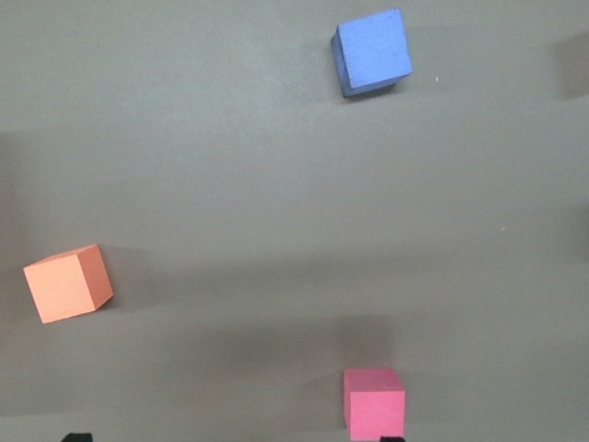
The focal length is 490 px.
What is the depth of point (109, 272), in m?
0.555
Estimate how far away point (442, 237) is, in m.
0.540
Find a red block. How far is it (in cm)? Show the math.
Pixel: (373, 390)
Edge pixels: (373, 369), (376, 440)
Span in the image = √((376 − 373)² + (440 − 369)²) = 71 px
Real span ≈ 7.8 cm
Distance = focal length × real span ÷ span in the image = 490 × 7.8 ÷ 71 = 53.8 cm
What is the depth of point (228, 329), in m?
0.567
